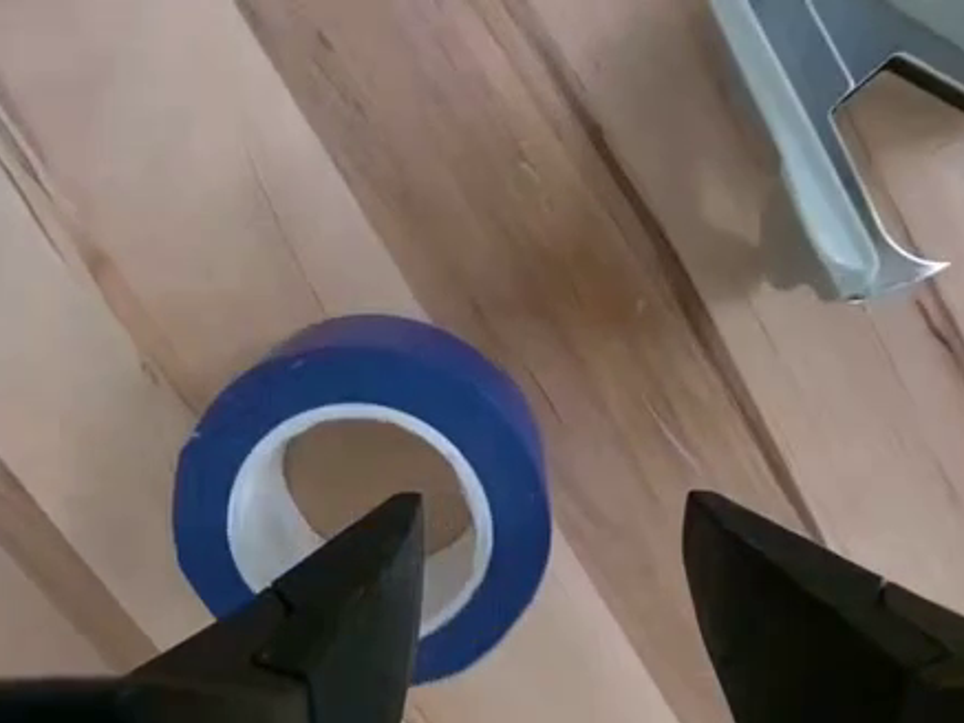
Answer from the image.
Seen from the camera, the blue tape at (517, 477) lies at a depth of 4.3 inches.
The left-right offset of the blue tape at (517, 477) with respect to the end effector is 0.3 inches to the left.
